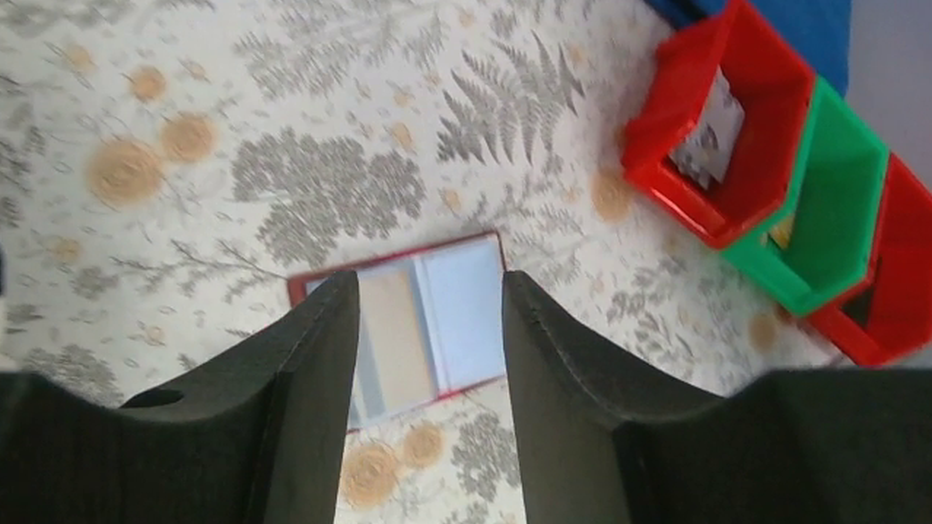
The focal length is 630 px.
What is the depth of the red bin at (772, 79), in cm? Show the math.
Physical size ≈ 14.3 cm
Opposite edges: (657, 66), (791, 172)
Size in the image = √((791 − 657)² + (172 − 66)²) = 171 px
Depth = focal length × physical size ÷ size in the image = 630 × 14.3 ÷ 171 = 52.7 cm
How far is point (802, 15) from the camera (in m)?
0.640
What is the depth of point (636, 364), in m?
0.089
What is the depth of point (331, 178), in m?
0.414
